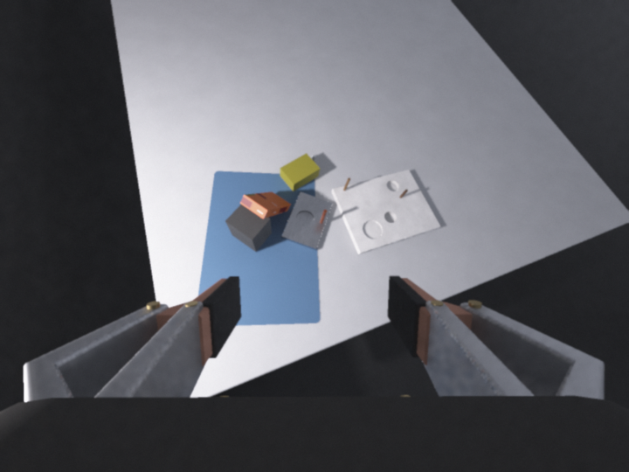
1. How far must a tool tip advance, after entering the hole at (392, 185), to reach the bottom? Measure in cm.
0.9 cm
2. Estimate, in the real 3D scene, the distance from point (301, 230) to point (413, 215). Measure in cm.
25.5 cm
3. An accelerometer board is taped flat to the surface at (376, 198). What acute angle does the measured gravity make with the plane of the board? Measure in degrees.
90°
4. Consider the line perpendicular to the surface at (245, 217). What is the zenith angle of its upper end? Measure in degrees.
0°
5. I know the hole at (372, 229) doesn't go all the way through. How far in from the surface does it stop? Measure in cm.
0.5 cm
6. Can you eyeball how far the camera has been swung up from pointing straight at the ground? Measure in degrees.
22°
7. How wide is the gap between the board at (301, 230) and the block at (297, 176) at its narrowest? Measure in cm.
1.3 cm
